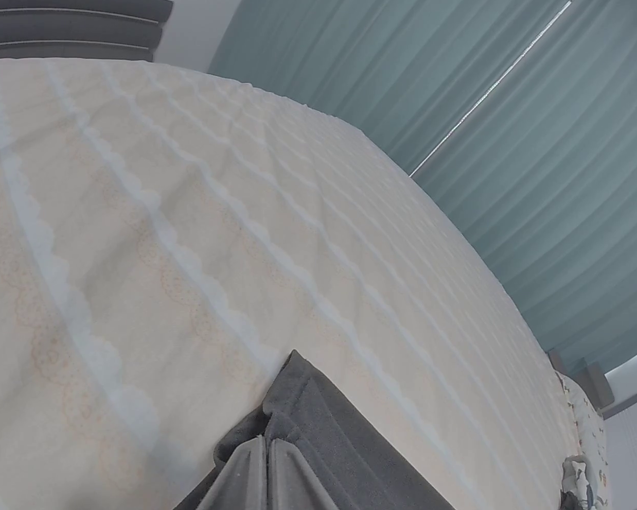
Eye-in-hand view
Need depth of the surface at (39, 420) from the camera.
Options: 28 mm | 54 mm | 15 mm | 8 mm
54 mm

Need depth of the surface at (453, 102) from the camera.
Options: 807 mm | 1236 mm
1236 mm

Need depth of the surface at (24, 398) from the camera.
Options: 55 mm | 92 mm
55 mm

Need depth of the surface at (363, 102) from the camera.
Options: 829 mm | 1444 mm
1444 mm

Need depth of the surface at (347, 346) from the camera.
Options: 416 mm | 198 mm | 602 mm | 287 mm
198 mm

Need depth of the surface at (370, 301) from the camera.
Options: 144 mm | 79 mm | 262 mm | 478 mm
262 mm

